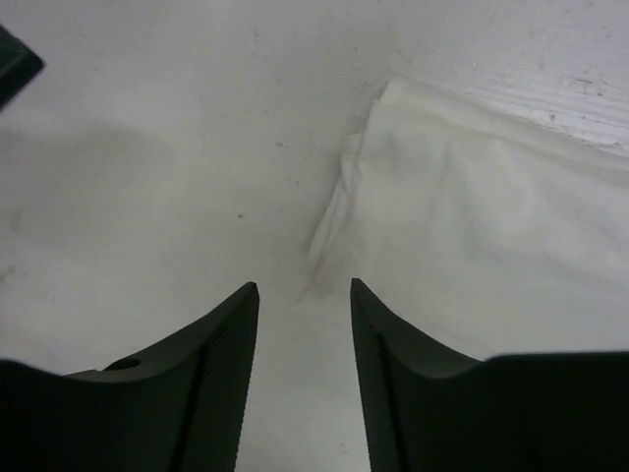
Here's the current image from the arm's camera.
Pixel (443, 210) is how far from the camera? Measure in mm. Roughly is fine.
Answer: About 199mm from the camera.
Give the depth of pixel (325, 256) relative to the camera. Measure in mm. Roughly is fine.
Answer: I'd estimate 218mm.
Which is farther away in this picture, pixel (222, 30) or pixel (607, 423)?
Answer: pixel (222, 30)
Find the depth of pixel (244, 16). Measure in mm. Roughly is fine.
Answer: 212mm or so.
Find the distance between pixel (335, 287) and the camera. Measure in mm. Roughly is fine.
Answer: 219mm or so.
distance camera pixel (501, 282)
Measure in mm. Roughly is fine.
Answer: Around 196mm.
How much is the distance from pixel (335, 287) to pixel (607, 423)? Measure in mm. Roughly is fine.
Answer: The distance is about 190mm.
